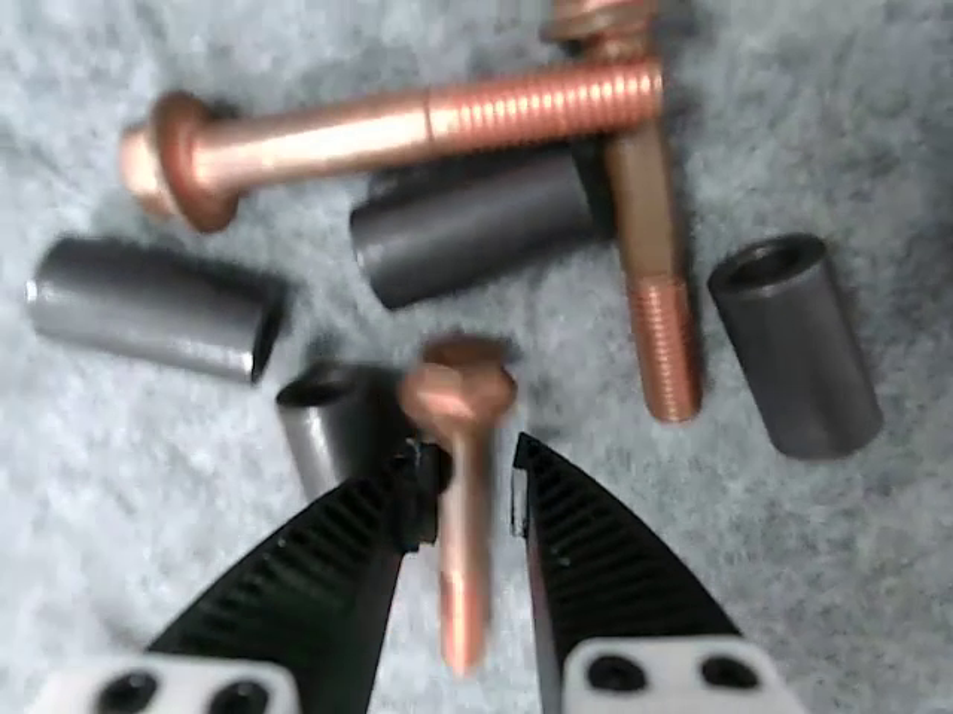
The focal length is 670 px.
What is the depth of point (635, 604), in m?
0.09
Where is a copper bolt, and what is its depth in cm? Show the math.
Location: (189, 164)
Edge pixels: (121, 167), (568, 136)
Apparent size = √((568 - 121)² + (167 - 136)²) = 448 px
True size ≈ 6.7 cm
Depth = focal length × true size / apparent size = 670 × 6.7 / 448 = 10.0 cm
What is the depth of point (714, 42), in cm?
10.3
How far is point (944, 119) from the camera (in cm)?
10.7
